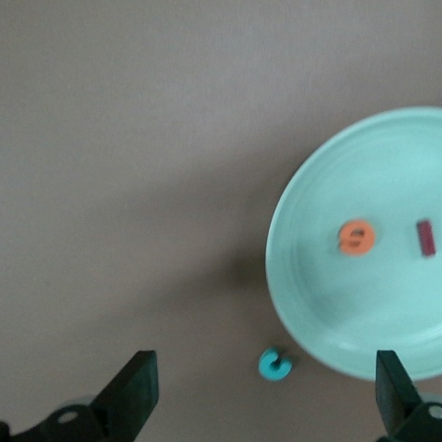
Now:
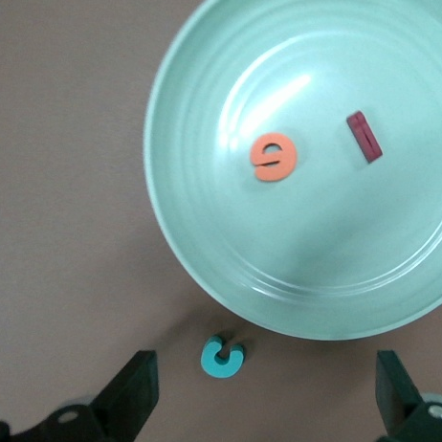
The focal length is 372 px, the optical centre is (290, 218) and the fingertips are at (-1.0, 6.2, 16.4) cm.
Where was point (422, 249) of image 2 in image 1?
out of view
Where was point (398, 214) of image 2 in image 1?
[432, 297]
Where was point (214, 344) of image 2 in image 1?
[272, 355]
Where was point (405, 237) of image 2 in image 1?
[432, 314]
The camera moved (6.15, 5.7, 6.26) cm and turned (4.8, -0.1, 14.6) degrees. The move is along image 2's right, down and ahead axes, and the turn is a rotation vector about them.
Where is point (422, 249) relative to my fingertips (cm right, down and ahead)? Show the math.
Match in image 1: out of view, so can't triangulate
Depth ≈ 21.8 cm
Right of the camera = (x - centre x) × depth / focal length = (422 - 290) × 21.8 / 372 = 7.7 cm
Down from the camera = (y - centre y) × depth / focal length = (249 - 218) × 21.8 / 372 = 1.8 cm
Offset = (right, down, depth) - fingertips = (7.7, 1.8, 21.8) - (-1.0, 6.2, 16.4) = (8.7, -4.4, 5.4) cm
If I closed now, would that point be between the fingertips? no
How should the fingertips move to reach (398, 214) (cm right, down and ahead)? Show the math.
Match in image 1: (432, 297)
Lens distortion: small
Without the rotation = (432, 297) rotated by (-4.8, 0.1, -14.6) degrees = (455, 290)
Parallax in y = 290 - 214 = 76 px
Pixels from centre = 290 - 218 = 72 px
Depth = (focal length × move down - pixels from centre × move ahead) / parallax = (372 × 5.7 - 72 × 6.26) / 76 = (2120.4 - 450.72) / 76 = 1669.68 / 76 = 22.0 cm
Right of the camera = (x - centre x) × depth / focal length = (398 - 290) × 22.0 / 372 = 6.4 cm
Down from the camera = (y - centre y) × depth / focal length = (214 - 218) × 22.0 / 372 = -0.2 cm
Offset = (right, down, depth) - fingertips = (6.4, -0.2, 22.0) - (-1.0, 6.2, 16.4) = (7.4, -6.4, 5.6) cm
If I closed now, would that point be between the fingertips? no
